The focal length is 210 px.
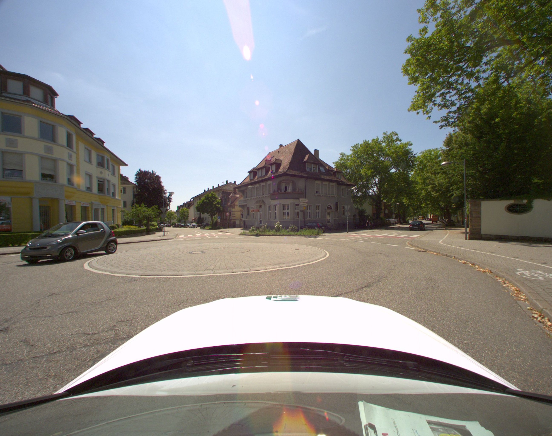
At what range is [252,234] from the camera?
22.8 m

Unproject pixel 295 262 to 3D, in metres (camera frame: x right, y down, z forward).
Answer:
(0.53, 1.50, 6.92)

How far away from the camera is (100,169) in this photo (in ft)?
89.2

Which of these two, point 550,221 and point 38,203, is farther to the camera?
point 38,203

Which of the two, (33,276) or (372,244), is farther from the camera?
(372,244)

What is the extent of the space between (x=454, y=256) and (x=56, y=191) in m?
29.0

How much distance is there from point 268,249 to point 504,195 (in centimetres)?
1622

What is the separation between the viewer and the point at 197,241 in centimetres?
1661

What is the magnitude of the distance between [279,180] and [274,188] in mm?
1756

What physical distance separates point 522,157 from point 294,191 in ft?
71.5

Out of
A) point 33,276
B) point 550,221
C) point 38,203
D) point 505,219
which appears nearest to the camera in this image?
point 33,276

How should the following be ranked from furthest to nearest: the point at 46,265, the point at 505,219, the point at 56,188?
1. the point at 56,188
2. the point at 505,219
3. the point at 46,265

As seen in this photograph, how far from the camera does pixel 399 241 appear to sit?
14.3 meters

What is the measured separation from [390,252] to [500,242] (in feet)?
27.9

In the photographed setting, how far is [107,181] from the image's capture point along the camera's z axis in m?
29.0

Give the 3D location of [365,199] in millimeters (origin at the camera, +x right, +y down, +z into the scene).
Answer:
(19846, -4055, 48080)

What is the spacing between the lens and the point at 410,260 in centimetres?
771

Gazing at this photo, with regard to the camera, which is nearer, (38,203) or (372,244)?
(372,244)

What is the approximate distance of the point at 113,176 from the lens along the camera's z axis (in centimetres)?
3230

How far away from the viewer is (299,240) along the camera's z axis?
1652 centimetres

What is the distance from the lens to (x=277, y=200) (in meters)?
30.1

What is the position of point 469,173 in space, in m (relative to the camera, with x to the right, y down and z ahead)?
(14.08, -3.20, 15.33)

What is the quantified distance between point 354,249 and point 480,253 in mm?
4920
